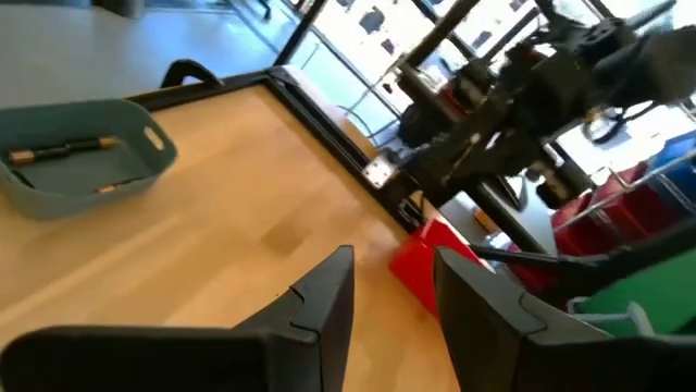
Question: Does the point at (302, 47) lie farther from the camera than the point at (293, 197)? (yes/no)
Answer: yes

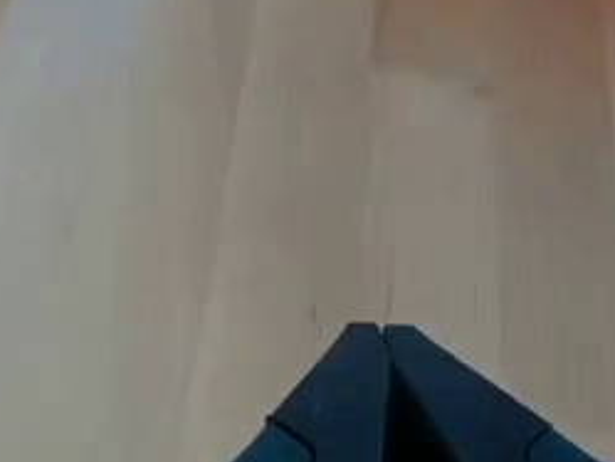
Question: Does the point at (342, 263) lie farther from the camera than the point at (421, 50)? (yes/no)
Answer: no

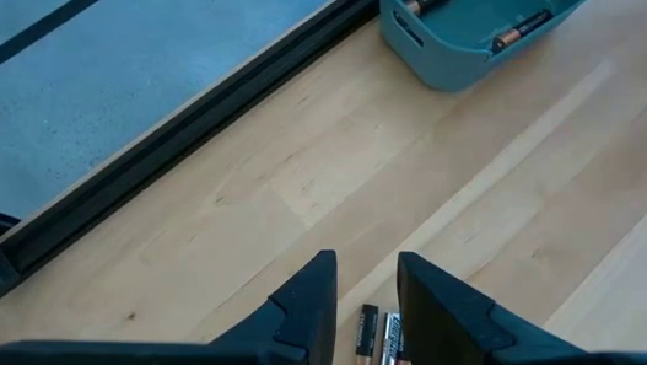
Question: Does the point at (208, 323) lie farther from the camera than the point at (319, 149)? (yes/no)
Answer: no

